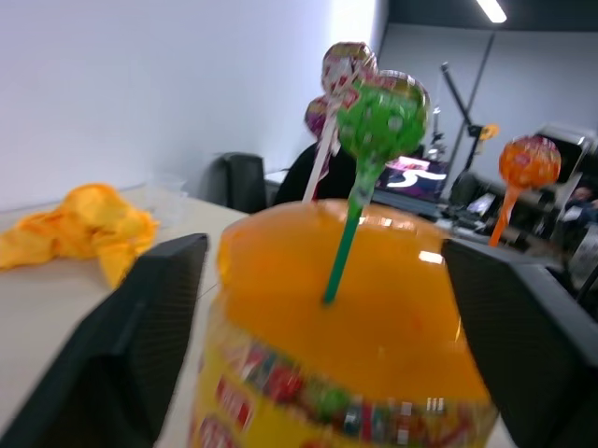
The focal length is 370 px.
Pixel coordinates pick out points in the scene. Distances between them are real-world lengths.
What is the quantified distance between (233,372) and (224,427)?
0.023m

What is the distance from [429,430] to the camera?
0.356 ft

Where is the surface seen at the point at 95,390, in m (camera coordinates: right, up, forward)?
(-0.033, -0.027, 0.060)

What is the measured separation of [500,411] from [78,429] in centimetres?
7.8

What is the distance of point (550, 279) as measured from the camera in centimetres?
6.8

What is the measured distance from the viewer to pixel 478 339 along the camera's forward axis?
8.2 centimetres

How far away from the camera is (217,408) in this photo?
5.25 inches

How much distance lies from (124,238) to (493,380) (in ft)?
1.535

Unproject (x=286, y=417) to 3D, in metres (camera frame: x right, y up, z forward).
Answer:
(-0.004, -0.061, 0.116)

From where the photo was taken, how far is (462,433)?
112 mm

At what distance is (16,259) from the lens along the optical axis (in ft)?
1.385

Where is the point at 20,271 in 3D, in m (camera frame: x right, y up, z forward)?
(-0.318, -0.053, 0.417)

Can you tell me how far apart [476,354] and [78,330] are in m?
0.081

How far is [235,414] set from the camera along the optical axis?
0.127 meters

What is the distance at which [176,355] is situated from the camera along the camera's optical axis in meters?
0.078

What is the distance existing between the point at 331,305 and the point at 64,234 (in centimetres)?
44.6

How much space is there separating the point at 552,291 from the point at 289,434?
0.295 ft

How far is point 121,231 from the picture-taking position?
462 mm
